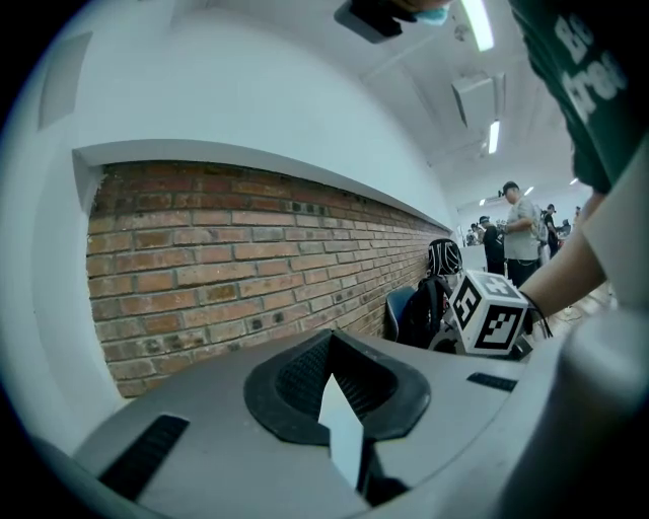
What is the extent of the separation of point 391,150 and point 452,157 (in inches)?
108.27

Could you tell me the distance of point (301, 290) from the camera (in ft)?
1.88

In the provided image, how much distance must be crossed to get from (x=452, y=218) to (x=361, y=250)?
4212 millimetres

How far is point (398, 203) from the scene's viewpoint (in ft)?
3.30

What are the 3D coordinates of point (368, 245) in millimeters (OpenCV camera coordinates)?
(249, -73, 889)

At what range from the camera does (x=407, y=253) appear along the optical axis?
125.2 centimetres

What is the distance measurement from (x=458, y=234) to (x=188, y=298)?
5611 millimetres

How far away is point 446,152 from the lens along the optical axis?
89.06 inches

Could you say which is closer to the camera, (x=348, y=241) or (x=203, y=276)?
(x=203, y=276)

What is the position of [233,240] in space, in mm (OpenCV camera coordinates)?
(-296, -56, 443)

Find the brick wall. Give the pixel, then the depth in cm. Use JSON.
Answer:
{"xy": [223, 253], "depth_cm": 41.8}

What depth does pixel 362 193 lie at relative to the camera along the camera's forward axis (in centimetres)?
79.9

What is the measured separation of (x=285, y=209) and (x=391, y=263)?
815mm

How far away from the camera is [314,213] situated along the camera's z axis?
2.189ft

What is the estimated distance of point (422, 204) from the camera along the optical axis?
135.5 centimetres

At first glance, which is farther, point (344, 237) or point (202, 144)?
point (344, 237)

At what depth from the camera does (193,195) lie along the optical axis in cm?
36.9

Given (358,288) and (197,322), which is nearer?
(197,322)
